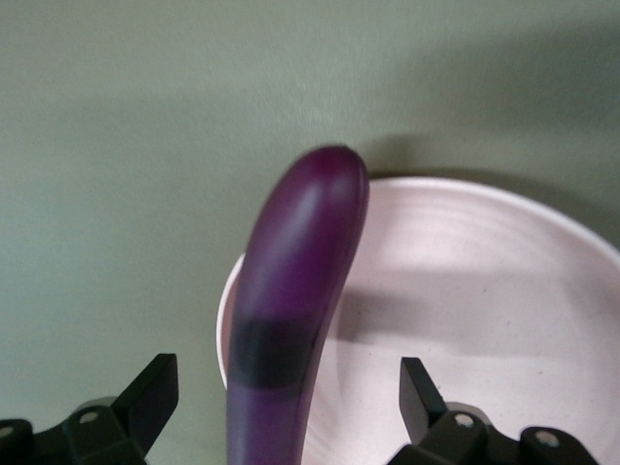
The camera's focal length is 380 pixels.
Measured from the camera, is pixel (x=108, y=67) farther than the purple eggplant @ (x=300, y=261)? Answer in JSON.
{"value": true}
Hey, which is nearer the camera, pixel (x=469, y=151) or pixel (x=269, y=199)? Answer in JSON.
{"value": "pixel (x=269, y=199)"}
Which is further into the scene, pixel (x=266, y=411) or pixel (x=449, y=419)? Answer in JSON.
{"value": "pixel (x=266, y=411)"}
Give me the range from the camera to pixel (x=415, y=244). Answer in m. A rough figure will do. Answer in JSON.
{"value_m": 0.16}
In this photo, does pixel (x=88, y=347) lie less than 0.1 m from the point the shot was taken from? Answer in JSON.
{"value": false}
